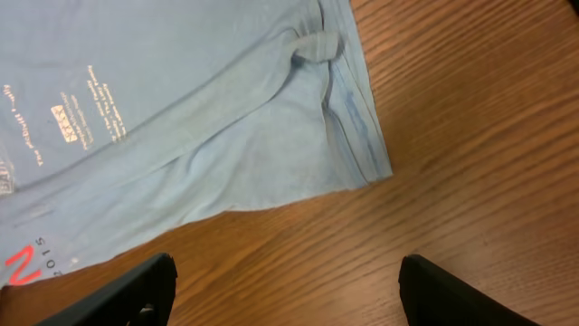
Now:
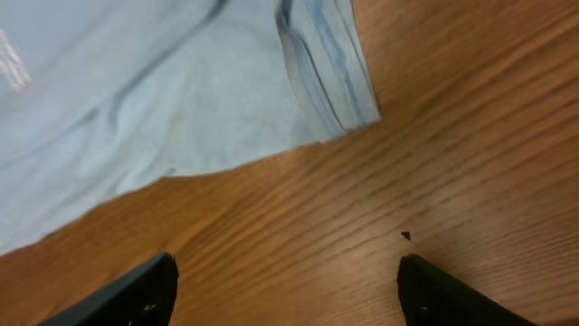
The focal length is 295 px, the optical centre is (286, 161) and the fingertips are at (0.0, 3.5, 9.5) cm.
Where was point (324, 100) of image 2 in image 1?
[353, 160]
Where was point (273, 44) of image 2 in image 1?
[317, 119]
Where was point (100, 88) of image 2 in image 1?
[185, 142]
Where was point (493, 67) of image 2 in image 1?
[472, 141]
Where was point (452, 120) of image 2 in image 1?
[446, 176]
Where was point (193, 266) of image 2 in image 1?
[238, 285]
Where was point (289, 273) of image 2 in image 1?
[318, 293]
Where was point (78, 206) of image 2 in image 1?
[151, 231]
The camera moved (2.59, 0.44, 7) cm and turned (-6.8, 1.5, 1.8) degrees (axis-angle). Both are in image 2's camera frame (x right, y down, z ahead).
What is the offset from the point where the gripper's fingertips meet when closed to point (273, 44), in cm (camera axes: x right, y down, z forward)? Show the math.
Match in image 1: (317, 119)
Lens distortion: small
Corrected for the turn = (317, 119) rotated by (6.8, -1.5, -1.8) degrees = (308, 82)
Parallax in y = 82 − 44 = 38 px
Pixels from centre = 82 − 161 = -79 px
Depth = (focal length × move down − pixels from centre × move ahead) ÷ parallax = (295 × 0.44 − (-79) × 7) ÷ 38 = (129.8 − (-553)) ÷ 38 = 682.8 ÷ 38 = 18.0 cm
Right of the camera = (x − centre x) × depth ÷ focal length = (273 − 286) × 18.0 ÷ 295 = -0.8 cm
Down from the camera = (y − centre y) × depth ÷ focal length = (44 − 161) × 18.0 ÷ 295 = -7.1 cm
From the fingertips = (right, down, depth) − fingertips = (-0.8, -7.1, 18.0) − (0.0, 3.5, 9.5) = (-0.8, -10.6, 8.5) cm
Would closing now pinch that exact spot? no
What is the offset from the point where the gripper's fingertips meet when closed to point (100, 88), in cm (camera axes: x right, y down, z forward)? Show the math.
Match in image 1: (185, 142)
Lens distortion: small
Corrected for the turn = (185, 142) rotated by (6.8, -1.5, -1.8) degrees = (174, 109)
Parallax in x = 174 − 100 = 74 px
Pixels from centre = 174 − 286 = -112 px
Depth = (focal length × move right − pixels from centre × move ahead) ÷ parallax = (295 × 2.59 − (-112) × 7) ÷ 74 = (764.05 − (-784)) ÷ 74 = 1548.05 ÷ 74 = 20.9 cm
Right of the camera ≈ -13.4 cm
Down from the camera ≈ -5.3 cm
From the fingertips = (right, down, depth) − fingertips = (-13.4, -5.3, 20.9) − (0.0, 3.5, 9.5) = (-13.4, -8.8, 11.4) cm
Would closing now pinch that exact spot? no
